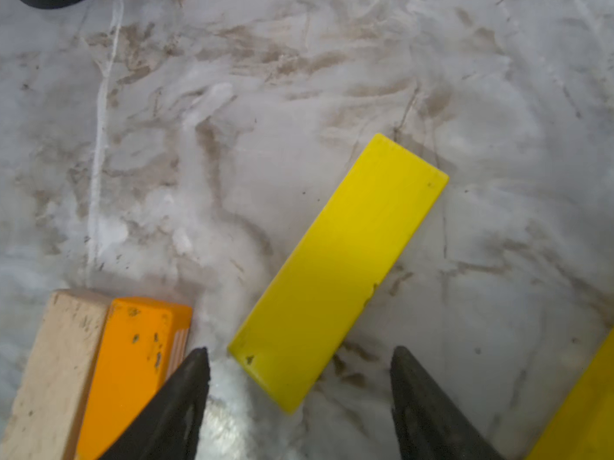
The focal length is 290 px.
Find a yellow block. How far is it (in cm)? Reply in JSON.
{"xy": [339, 264], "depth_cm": 9.9}
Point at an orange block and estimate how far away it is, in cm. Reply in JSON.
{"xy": [135, 359], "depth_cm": 10.6}
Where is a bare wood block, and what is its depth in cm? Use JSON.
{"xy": [55, 367], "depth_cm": 11.2}
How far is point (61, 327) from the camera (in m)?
0.12
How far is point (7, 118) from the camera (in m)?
0.17
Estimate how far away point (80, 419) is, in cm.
10.7
